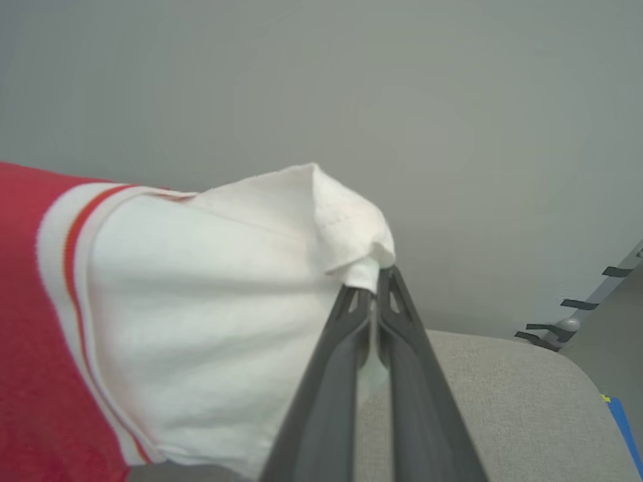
The distance from the camera to the surface at (565, 170) is 39.1 centimeters.
Seen from the camera, the surface at (88, 53) lies at a depth of 41.6 centimeters.
The straight-line distance between the surface at (547, 213) and the surface at (565, 170) is 7.3 centimeters.
The additional distance from the camera to the surface at (216, 172), beyond the surface at (493, 452), is 19.4 centimeters.
The depth of the surface at (276, 90) is 40.2 centimeters.
The segment joining the surface at (493, 452) and the surface at (88, 53) has a length of 63.7 centimeters.
